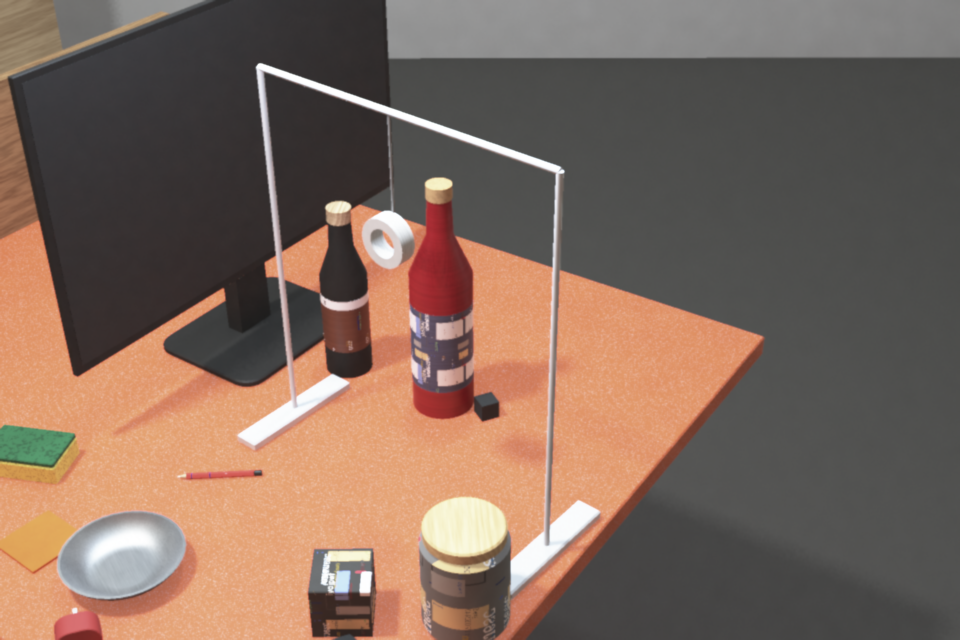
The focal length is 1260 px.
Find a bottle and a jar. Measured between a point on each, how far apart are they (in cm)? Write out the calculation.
Bottle: pixel (344, 299), depth ≈ 153.8 cm
Jar: pixel (465, 570), depth ≈ 116.7 cm
Gap in the image plane ≈ 30.0 cm
Depth gap = 153.8 − 116.7 = 37.1 cm
Straight-line distance = √(gap in the image plane² + depth gap²) = √(30.0² + 37.1²) = 47.7 cm
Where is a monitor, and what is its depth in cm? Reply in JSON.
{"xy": [194, 173], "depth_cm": 148.8}
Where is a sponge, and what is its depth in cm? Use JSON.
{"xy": [36, 453], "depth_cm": 143.0}
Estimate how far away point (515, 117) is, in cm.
412.2
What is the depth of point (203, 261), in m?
1.550
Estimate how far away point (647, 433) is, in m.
1.508
